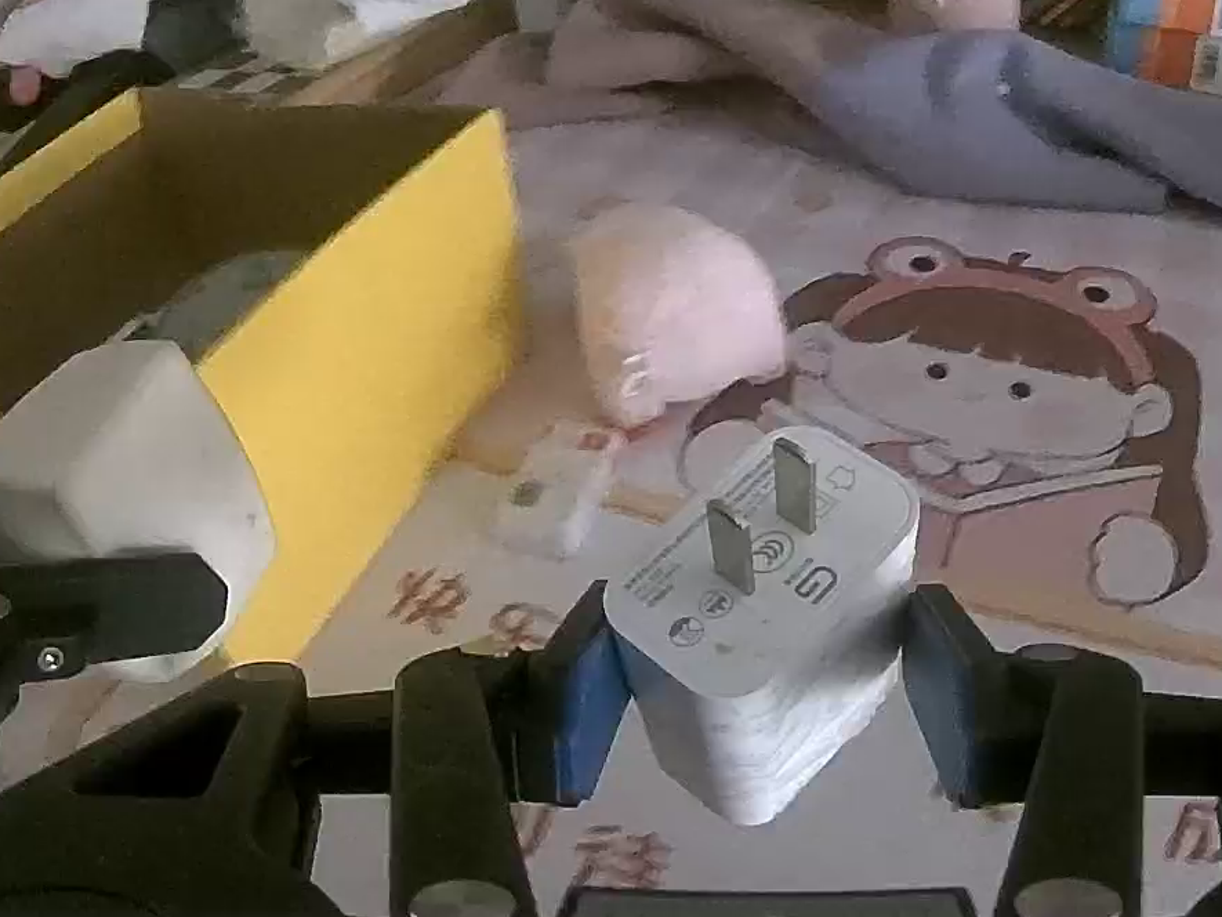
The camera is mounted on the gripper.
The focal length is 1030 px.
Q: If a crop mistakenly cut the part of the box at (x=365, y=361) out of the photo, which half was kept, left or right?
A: right
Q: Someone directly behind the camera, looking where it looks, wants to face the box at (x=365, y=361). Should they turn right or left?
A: left
